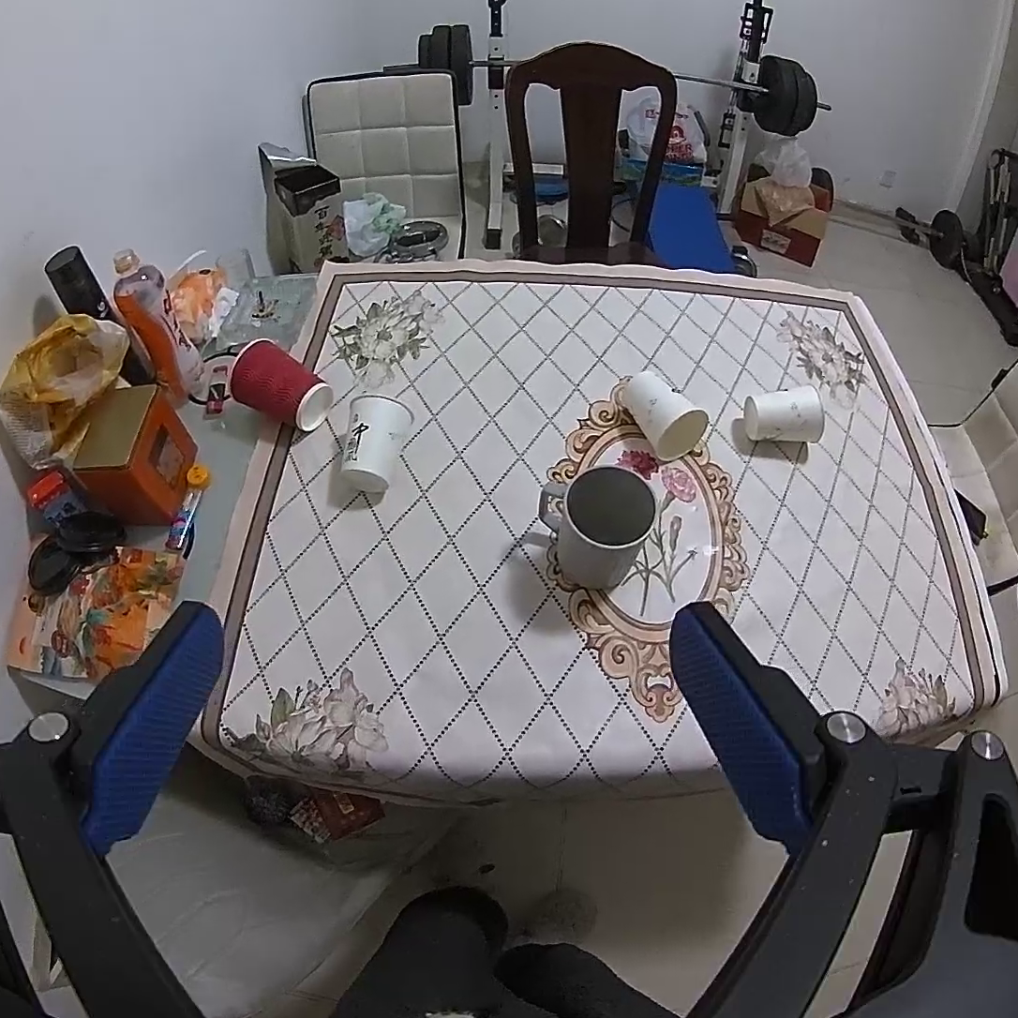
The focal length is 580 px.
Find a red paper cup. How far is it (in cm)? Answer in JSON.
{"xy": [280, 382], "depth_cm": 64.9}
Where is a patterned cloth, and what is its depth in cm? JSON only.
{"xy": [440, 650], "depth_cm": 51.3}
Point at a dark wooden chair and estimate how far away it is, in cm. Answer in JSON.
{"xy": [587, 153], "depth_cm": 125.2}
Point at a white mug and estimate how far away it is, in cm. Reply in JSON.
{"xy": [601, 525], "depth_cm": 48.5}
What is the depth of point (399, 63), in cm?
199.2
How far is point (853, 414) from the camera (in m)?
0.640
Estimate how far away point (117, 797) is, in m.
0.064
